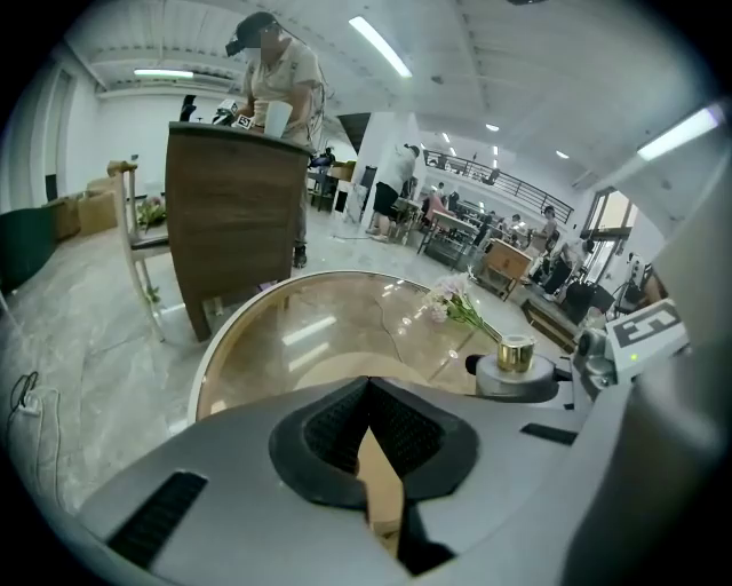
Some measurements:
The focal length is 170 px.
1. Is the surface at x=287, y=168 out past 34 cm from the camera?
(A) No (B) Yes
(B) Yes
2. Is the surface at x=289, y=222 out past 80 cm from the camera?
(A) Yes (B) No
(B) No
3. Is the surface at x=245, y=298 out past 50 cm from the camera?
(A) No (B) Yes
(B) Yes
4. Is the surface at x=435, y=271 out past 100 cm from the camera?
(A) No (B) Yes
(B) Yes
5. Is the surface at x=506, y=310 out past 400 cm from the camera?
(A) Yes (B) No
(B) No
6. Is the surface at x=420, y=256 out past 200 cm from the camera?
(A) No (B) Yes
(B) Yes
